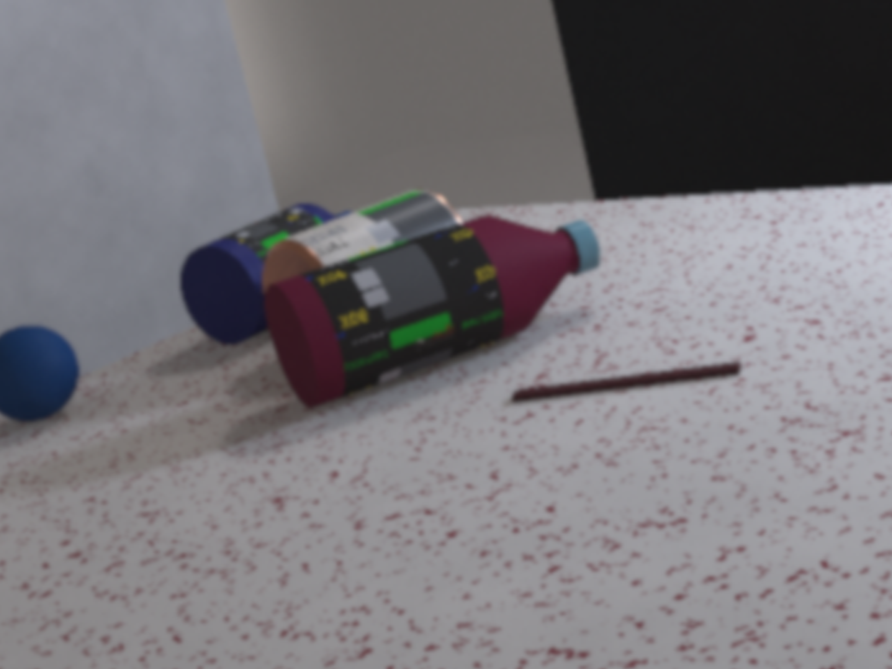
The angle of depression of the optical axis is 15°.
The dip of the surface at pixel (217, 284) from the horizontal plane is 90°.
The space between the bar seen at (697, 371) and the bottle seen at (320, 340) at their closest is 7.4 cm.
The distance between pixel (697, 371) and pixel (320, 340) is 19.6 cm.
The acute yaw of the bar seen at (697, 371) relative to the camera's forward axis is 68°.
